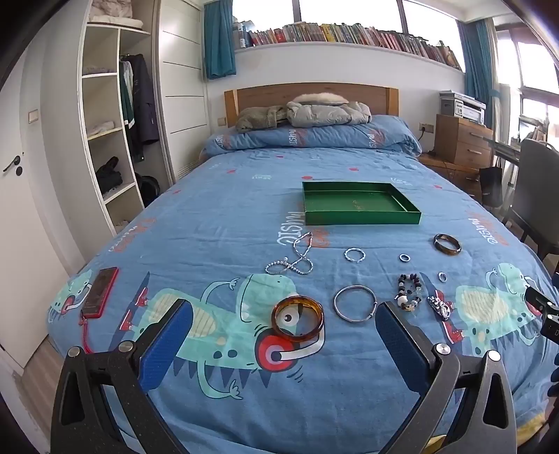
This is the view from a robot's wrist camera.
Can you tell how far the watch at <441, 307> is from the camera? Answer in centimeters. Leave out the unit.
26.3
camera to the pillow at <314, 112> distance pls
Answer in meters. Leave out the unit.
1.255
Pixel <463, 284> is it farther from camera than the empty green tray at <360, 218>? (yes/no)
No
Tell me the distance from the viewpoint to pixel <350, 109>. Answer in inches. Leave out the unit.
50.3
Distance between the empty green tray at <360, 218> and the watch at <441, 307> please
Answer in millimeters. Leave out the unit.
275
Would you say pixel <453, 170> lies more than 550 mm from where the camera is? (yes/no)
Yes
